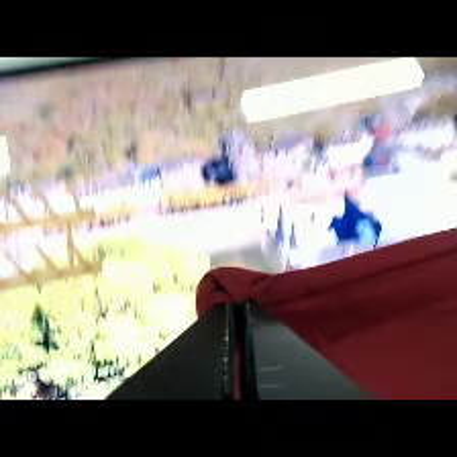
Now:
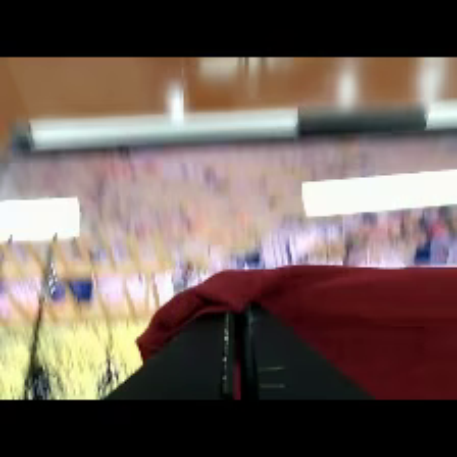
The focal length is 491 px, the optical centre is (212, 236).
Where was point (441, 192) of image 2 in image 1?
[367, 89]
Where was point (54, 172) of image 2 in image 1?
out of view
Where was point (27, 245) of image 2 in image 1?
out of view
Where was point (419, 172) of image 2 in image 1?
[343, 69]
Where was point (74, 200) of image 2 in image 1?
out of view
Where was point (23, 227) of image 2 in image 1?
out of view
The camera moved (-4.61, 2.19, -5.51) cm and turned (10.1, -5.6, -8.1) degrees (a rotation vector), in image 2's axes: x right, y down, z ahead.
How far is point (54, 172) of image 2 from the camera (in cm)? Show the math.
Match in image 1: out of view, so can't triangulate
Estimated depth ≈ 101.0 cm
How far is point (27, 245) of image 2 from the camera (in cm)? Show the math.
Match in image 1: out of view, so can't triangulate
Estimated depth ≈ 87.4 cm
